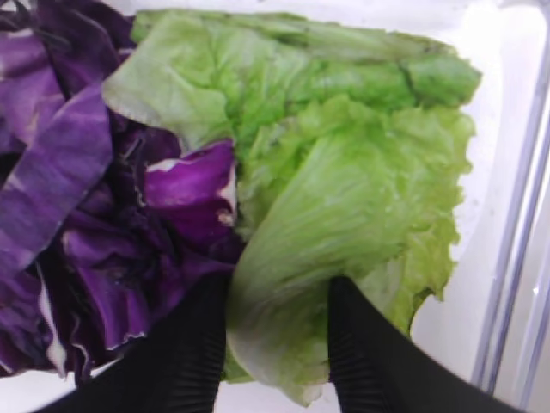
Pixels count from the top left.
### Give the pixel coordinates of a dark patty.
not in view

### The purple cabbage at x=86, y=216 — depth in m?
0.128

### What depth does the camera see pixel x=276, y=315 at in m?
0.115

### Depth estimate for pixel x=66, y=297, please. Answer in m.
0.141

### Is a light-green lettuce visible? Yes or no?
yes

